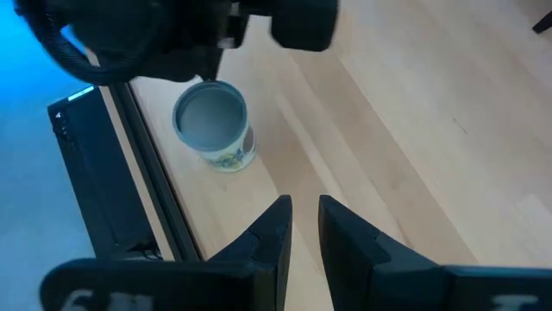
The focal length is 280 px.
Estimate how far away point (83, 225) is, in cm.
116.9
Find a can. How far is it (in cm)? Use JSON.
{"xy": [210, 112], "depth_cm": 23.6}
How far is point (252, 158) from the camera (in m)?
0.309
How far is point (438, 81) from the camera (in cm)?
33.0
